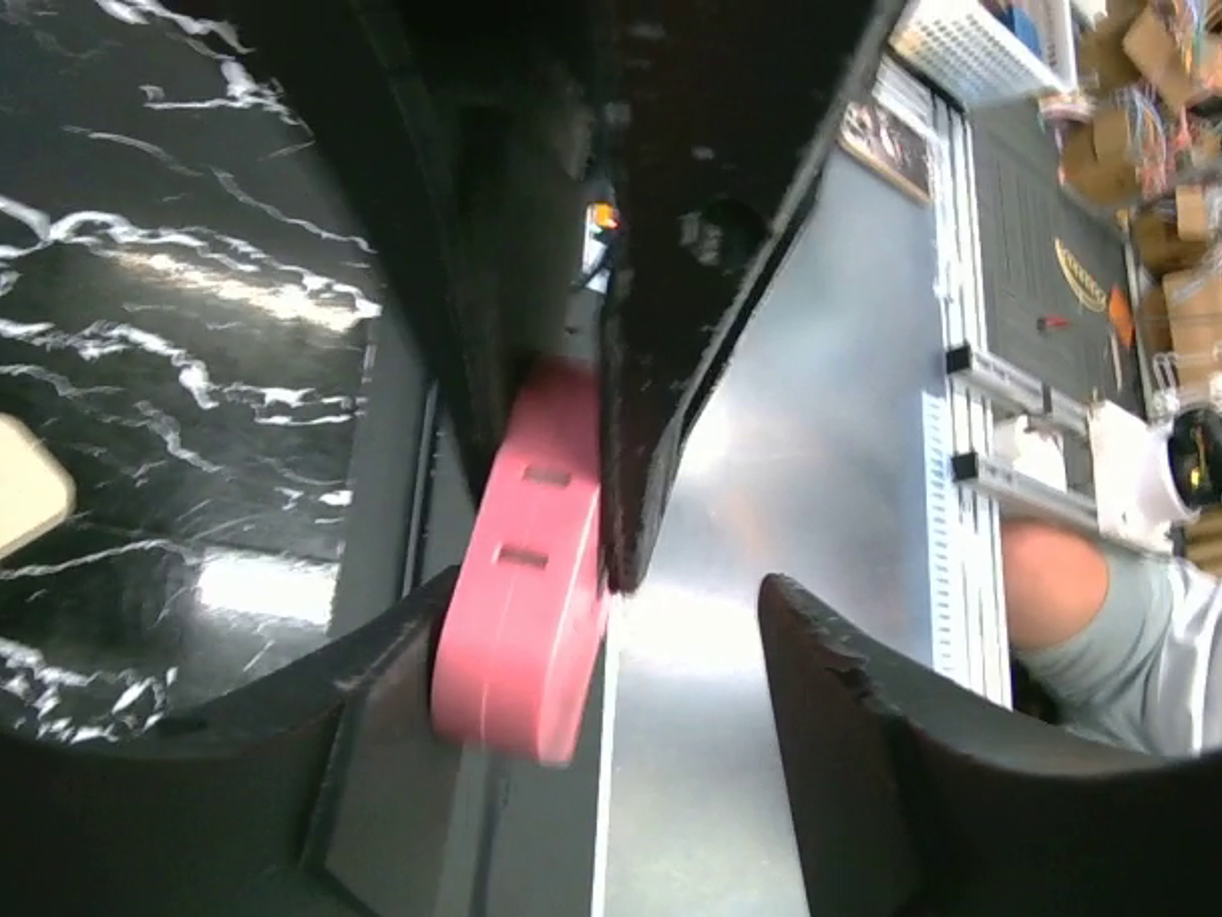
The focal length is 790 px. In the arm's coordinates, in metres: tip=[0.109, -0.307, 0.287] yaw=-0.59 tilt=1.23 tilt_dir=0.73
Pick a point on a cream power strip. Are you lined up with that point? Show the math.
Cream power strip: at (29, 487)
Going straight down, the gripper lands at: (274, 660)
Gap right in the picture ≈ -0.103 m
Gap up in the picture ≈ 0.057 m
Picture right, in the arm's axes = (cos(yaw), sin(yaw)) = (cos(-0.59), sin(-0.59)) = (0.831, -0.556)
Picture up, in the arm's axes = (-sin(yaw), cos(yaw)) = (0.556, 0.831)
Move = gap right × picture right + gap up × picture up = -0.103 × (0.831, -0.556) + 0.057 × (0.556, 0.831) = (-0.054, 0.105) m
Target = tip + move = (0.109, -0.307) + (-0.054, 0.105) = (0.055, -0.202) m
Length of the move = √((-0.054)² + 0.105²) = 0.118 m
Lined up (within 0.02 m)? 0.118 ≥ 0.02, so no
